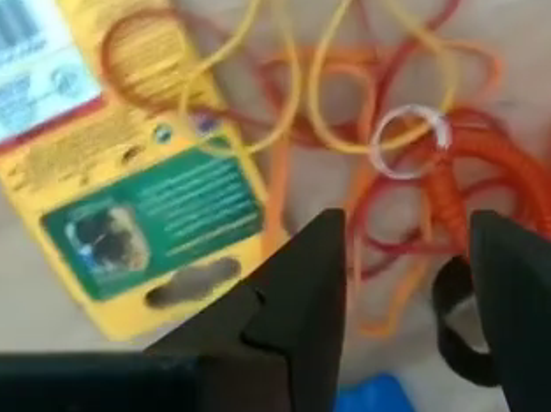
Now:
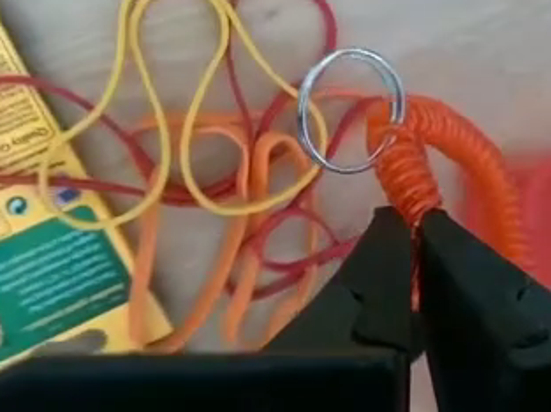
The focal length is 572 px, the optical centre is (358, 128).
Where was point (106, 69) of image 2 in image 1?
[244, 5]
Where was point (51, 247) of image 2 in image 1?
[194, 174]
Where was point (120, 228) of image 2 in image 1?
[252, 157]
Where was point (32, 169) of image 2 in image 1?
[175, 99]
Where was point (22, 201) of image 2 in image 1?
[167, 129]
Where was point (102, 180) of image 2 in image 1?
[238, 111]
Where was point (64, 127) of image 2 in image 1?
[201, 60]
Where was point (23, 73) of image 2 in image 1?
[170, 5]
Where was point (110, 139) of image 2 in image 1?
[245, 73]
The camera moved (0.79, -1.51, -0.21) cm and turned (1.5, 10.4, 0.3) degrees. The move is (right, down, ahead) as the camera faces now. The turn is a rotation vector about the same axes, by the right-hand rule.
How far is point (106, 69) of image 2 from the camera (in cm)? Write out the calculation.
Same point in image 1: (244, 5)
Lens distortion: small
Corrected for the turn = (244, 5) rotated by (-1.5, -10.4, -0.3) degrees = (131, 15)
Shift in y = 15 - 69 = -54 px
Pixels from centre = 15 - 128 = -113 px
Depth = (focal length * move down - pixels from centre * move ahead) / shift = (572 * (-1.51) - (-113) * (-0.21)) / (-54) = (-863.72 - 23.73) / (-54) = -887.45 / (-54) = 16.4 cm
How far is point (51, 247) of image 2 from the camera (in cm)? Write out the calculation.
Same point in image 1: (194, 174)
Lens distortion: small
Corrected for the turn = (194, 174) rotated by (-1.5, -10.4, -0.3) degrees = (74, 194)
Shift in y = 194 - 247 = -53 px
Pixels from centre = 194 - 128 = 66 px
Depth = (focal length * move down - pixels from centre * move ahead) / shift = (572 * (-1.51) - 66 * (-0.21)) / (-53) = (-863.72 - (-13.86)) / (-53) = -849.86 / (-53) = 16.0 cm
